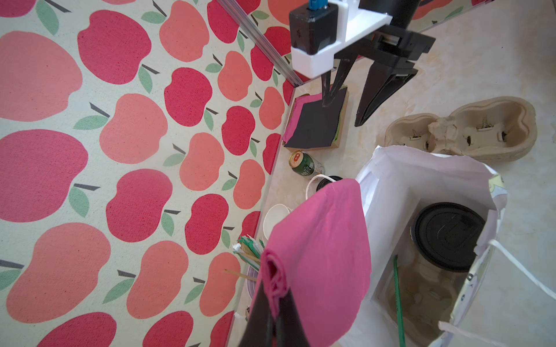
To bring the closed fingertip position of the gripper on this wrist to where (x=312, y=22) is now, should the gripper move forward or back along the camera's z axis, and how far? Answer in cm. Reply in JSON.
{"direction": "forward", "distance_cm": 5.4}

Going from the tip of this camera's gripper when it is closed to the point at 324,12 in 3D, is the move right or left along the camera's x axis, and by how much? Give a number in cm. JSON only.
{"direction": "right", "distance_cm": 4.0}

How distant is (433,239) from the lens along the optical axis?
0.278 meters

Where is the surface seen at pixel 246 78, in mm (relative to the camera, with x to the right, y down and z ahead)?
(-112, -346, 789)

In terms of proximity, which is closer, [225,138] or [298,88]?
[225,138]

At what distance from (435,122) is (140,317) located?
816 millimetres

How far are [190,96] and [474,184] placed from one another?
69.7 centimetres

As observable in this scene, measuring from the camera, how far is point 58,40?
1.466 feet

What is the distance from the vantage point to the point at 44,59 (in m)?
0.430

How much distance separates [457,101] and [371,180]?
37.0cm

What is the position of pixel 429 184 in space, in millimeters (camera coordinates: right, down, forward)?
(239, 22, 297)

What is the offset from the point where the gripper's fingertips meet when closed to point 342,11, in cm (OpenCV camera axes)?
(5.5, -16.8, 6.0)

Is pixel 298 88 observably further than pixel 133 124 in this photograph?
Yes

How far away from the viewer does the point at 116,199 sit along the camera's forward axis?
19.59 inches

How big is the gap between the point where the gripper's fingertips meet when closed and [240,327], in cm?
69.1

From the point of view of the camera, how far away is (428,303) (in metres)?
0.352

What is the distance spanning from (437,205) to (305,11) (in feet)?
1.012

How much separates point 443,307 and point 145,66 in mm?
855

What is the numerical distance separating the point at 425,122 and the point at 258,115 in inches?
22.66

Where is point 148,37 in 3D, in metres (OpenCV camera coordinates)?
(-0.363, -0.358, 0.564)

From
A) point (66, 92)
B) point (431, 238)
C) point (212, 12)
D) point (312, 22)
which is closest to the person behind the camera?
point (312, 22)

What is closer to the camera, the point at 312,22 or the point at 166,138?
the point at 312,22

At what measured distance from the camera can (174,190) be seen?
1.935ft

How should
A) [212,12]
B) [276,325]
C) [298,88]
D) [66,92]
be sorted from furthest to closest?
[298,88] > [212,12] > [66,92] > [276,325]

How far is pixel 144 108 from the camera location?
1.813 feet

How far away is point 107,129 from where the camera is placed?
49.5 cm

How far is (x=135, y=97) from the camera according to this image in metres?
0.540
